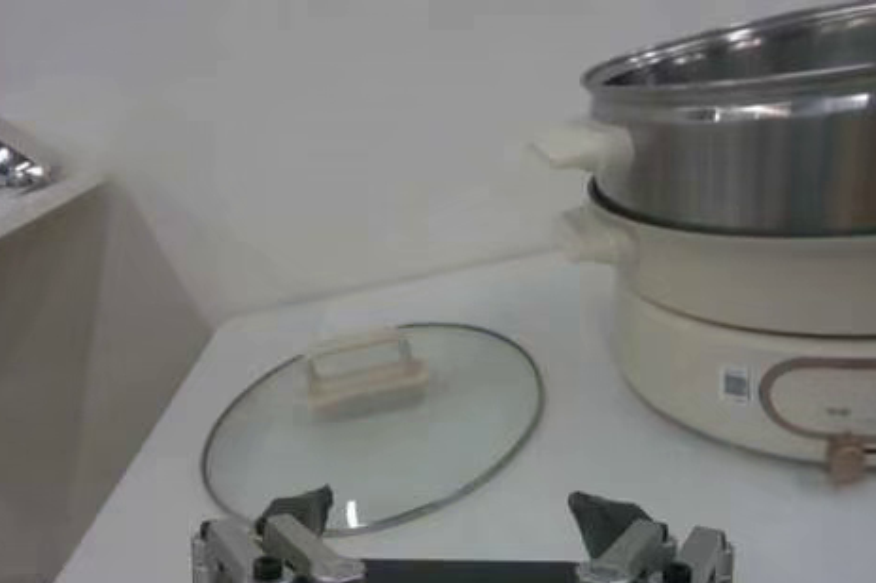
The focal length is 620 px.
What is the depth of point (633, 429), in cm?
42.4
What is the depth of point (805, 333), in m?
0.315
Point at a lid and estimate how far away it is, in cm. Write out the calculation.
Location: (393, 417)
Opposite edges: (203, 468), (542, 393)
Span in the image = sqrt((542 - 203)^2 + (468 - 393)^2) = 347 px
Real span ≈ 27.3 cm
Depth = focal length * real span / span in the image = 620 * 27.3 / 347 = 48.8 cm
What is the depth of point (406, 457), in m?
0.448
